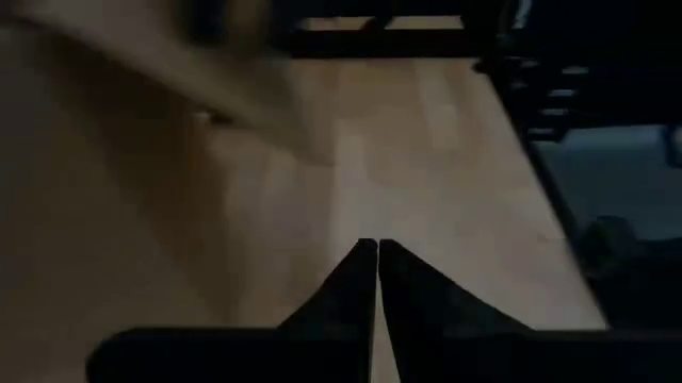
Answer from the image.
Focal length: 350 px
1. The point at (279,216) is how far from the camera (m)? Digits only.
0.39
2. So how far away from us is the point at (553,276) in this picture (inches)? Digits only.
14
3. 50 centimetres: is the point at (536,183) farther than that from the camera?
no
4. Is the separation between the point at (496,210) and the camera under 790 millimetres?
yes
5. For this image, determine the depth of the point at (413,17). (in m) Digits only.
0.70
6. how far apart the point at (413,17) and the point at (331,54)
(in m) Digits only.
0.21
